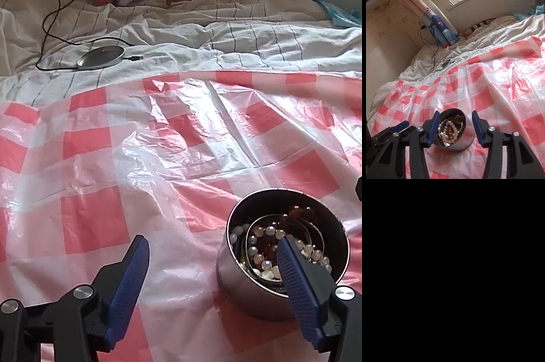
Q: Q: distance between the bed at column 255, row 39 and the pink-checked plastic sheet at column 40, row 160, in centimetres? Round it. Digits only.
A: 55
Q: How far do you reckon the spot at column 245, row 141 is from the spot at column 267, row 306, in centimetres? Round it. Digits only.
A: 20
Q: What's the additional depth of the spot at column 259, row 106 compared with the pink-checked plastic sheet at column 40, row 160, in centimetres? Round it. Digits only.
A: 7
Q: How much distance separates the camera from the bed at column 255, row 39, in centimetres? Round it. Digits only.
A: 56
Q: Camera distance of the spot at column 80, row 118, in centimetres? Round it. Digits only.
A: 32
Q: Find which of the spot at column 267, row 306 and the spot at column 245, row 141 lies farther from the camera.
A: spot at column 245, row 141
